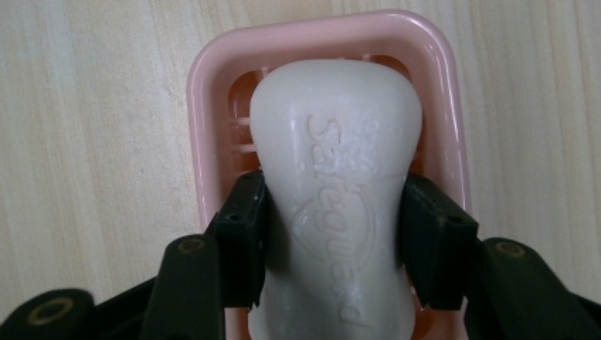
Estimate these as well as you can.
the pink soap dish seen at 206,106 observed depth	0.096 meters
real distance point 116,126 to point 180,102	0.030 meters
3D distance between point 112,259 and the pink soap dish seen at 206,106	0.088 meters
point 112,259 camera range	0.134 meters
